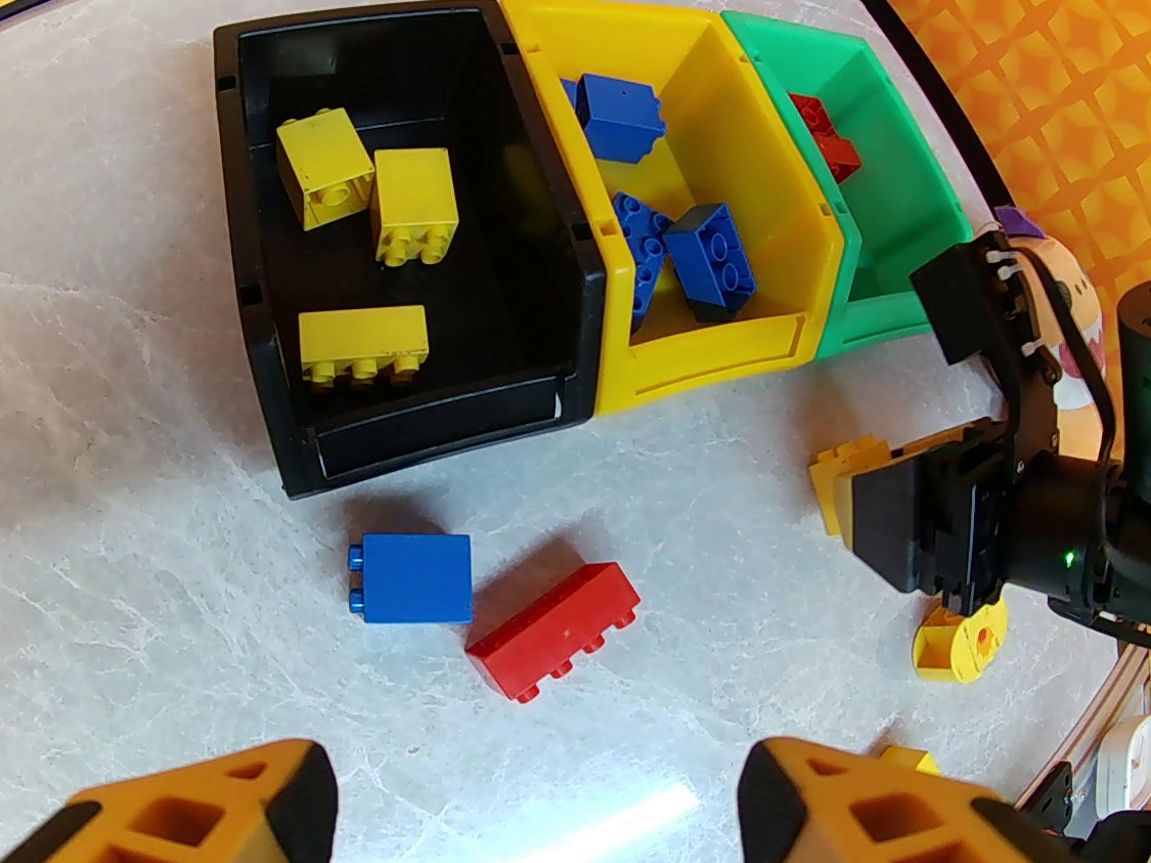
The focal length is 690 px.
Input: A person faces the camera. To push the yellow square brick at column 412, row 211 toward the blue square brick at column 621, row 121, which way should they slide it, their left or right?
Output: left
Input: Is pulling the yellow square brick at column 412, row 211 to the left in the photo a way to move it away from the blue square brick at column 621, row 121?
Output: yes
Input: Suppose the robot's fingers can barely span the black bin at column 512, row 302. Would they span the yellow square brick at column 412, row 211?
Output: yes
